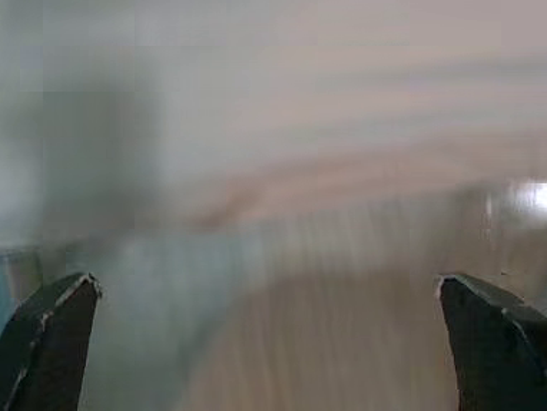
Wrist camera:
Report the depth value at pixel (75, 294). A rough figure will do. 4in
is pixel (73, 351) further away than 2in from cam yes
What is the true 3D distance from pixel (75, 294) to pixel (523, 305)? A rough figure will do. 3in
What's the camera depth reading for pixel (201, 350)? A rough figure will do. 31in
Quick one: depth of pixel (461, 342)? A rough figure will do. 4in
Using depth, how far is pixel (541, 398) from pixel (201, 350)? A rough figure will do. 29in
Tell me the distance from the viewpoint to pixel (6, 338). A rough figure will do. 3in
